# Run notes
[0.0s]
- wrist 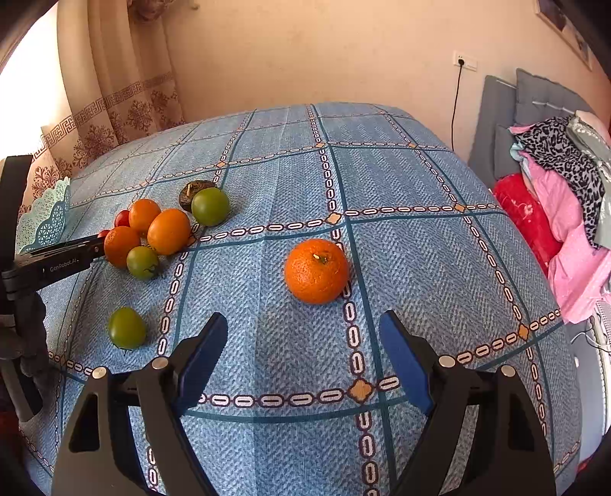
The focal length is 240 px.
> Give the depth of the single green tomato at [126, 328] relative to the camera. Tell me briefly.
Maybe 0.117 m.
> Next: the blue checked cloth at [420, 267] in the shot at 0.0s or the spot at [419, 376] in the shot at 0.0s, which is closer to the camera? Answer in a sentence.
Pretty sure it's the spot at [419, 376] in the shot at 0.0s.
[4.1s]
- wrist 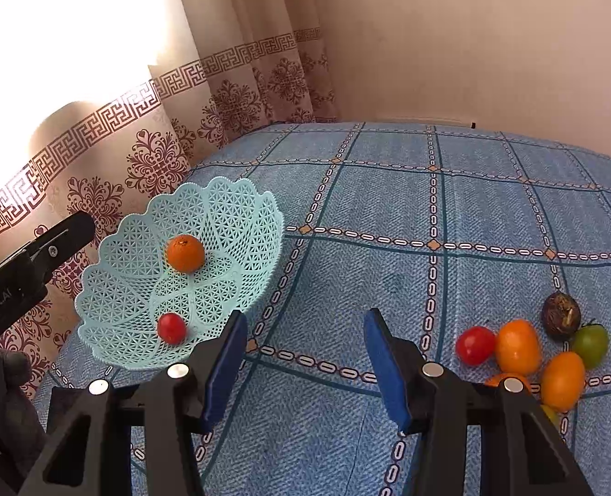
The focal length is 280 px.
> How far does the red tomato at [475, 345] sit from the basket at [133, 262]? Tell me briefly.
Just about 0.332 m.
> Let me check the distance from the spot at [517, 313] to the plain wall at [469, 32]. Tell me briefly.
Roughly 1.047 m.
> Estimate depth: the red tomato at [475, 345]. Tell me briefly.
Approximately 0.154 m.
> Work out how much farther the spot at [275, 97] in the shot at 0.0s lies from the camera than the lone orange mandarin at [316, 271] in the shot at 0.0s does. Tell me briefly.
Looks like 0.853 m.
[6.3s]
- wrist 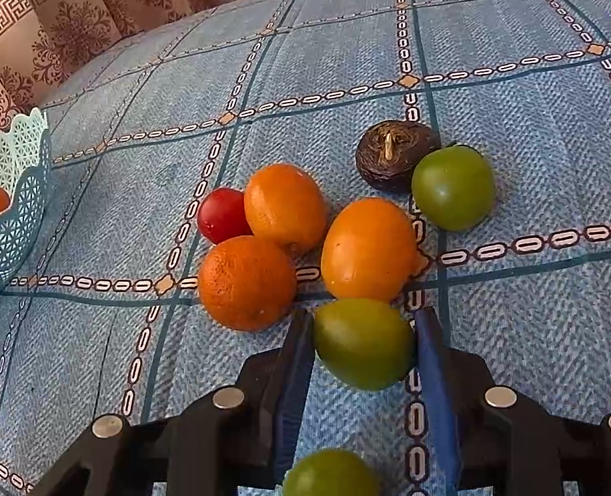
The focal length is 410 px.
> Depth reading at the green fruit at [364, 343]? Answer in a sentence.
That's 0.107 m.
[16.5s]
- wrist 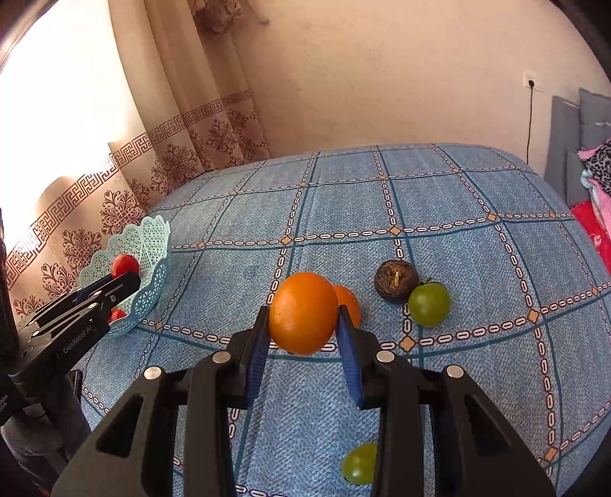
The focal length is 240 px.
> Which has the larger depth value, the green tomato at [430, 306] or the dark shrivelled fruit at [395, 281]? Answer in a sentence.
The farther one is the dark shrivelled fruit.
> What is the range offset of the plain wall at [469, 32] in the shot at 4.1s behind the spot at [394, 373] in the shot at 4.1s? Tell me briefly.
0.587 m.
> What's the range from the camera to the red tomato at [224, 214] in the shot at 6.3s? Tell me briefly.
Around 0.190 m.
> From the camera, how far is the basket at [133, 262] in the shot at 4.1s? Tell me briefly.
Close to 0.277 m.
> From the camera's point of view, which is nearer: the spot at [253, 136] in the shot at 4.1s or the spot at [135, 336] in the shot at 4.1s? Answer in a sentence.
The nearer one is the spot at [135, 336] in the shot at 4.1s.
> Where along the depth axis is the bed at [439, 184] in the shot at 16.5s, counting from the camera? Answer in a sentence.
It's 0.290 m away.
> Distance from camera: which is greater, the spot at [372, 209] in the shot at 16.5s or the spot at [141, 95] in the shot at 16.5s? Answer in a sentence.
That would be the spot at [141, 95] in the shot at 16.5s.
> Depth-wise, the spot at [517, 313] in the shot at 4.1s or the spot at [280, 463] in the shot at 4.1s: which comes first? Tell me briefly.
The spot at [280, 463] in the shot at 4.1s, it seems.
